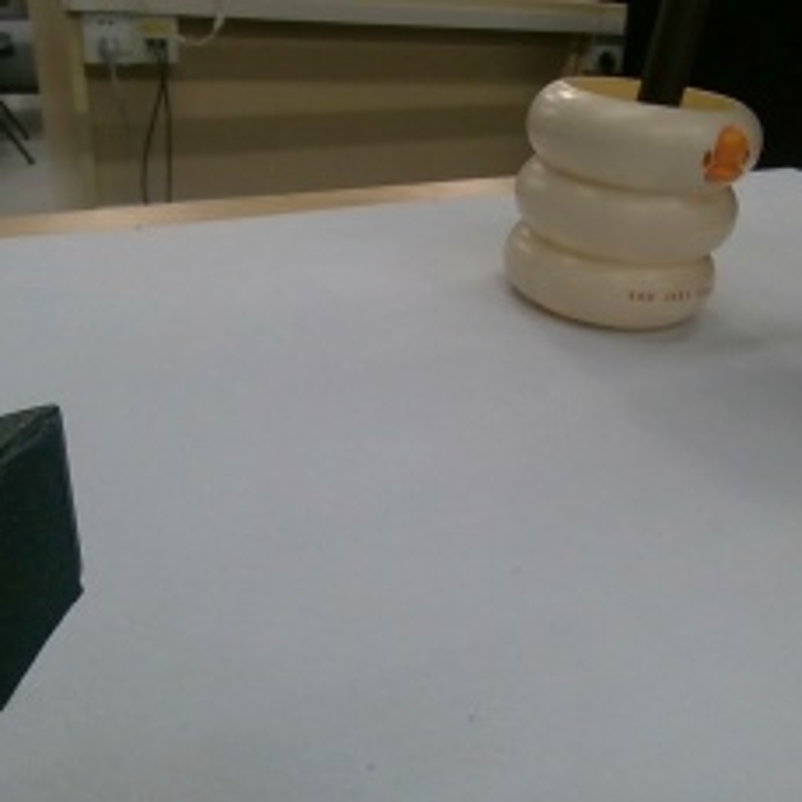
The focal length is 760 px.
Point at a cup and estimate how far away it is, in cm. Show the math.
Position in the image: (628, 204)
Opposite edges: (608, 323), (650, 106)
Span in pixels = √((650 - 608)² + (323 - 106)²) = 221 px
Real span ≈ 9.2 cm
Depth = focal length · real span / span in pixels = 760 · 9.2 / 221 = 31.6 cm
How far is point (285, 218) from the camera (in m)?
0.46
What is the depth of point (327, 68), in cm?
157.9
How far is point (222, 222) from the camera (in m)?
0.45
